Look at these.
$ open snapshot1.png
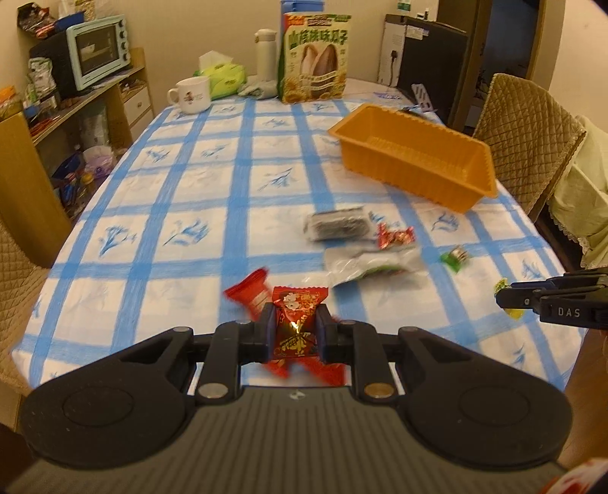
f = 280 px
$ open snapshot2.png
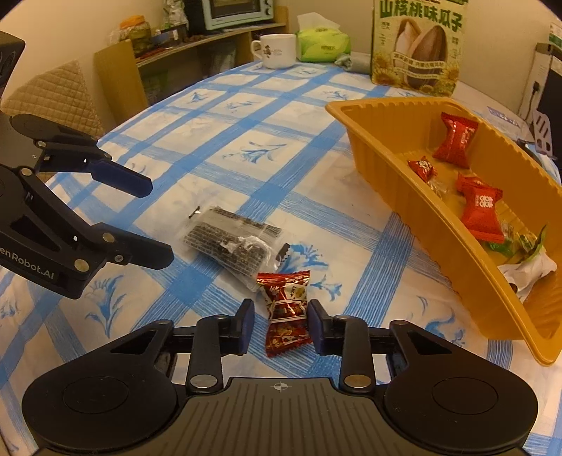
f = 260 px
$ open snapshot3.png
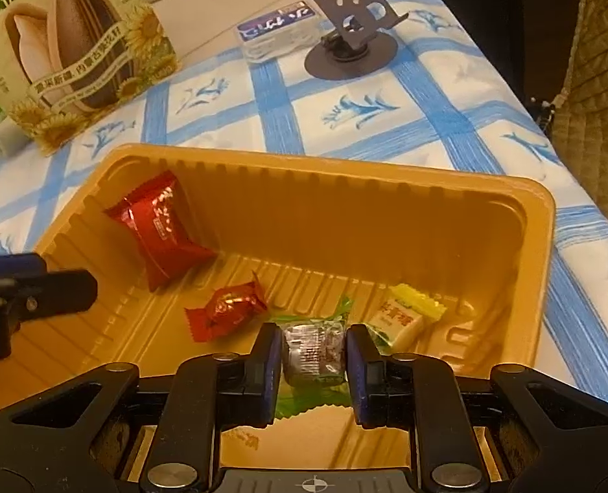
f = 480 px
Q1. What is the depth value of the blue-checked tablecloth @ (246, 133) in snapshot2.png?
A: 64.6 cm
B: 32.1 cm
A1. B: 32.1 cm

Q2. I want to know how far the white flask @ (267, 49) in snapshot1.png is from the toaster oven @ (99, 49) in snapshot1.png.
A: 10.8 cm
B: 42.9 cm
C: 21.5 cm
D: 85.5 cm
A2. D: 85.5 cm

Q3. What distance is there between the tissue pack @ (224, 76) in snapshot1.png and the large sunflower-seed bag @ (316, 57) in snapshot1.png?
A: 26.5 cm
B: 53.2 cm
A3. A: 26.5 cm

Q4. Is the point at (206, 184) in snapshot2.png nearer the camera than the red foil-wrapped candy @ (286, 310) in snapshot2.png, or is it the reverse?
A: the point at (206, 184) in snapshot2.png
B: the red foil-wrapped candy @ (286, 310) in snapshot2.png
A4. B: the red foil-wrapped candy @ (286, 310) in snapshot2.png

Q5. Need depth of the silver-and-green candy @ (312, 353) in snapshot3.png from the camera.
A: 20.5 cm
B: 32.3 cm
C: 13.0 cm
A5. C: 13.0 cm

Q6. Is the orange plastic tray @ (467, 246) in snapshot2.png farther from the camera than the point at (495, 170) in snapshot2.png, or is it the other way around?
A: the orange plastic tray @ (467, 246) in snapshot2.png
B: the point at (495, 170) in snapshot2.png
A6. B: the point at (495, 170) in snapshot2.png

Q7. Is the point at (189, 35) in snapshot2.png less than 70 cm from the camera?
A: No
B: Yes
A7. A: No

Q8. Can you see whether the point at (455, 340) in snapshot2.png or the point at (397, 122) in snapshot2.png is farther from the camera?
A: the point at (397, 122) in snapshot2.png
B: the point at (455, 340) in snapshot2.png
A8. A: the point at (397, 122) in snapshot2.png

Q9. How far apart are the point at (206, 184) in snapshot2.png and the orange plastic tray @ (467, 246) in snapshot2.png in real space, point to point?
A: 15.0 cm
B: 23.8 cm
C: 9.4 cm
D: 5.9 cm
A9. B: 23.8 cm

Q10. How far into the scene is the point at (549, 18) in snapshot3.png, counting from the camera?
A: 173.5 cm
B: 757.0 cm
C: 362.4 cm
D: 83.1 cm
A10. A: 173.5 cm

